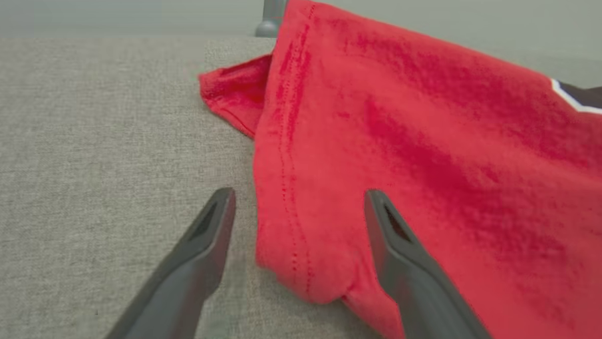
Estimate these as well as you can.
Input: Find the garment and give the pixel.
Output: (462,206)
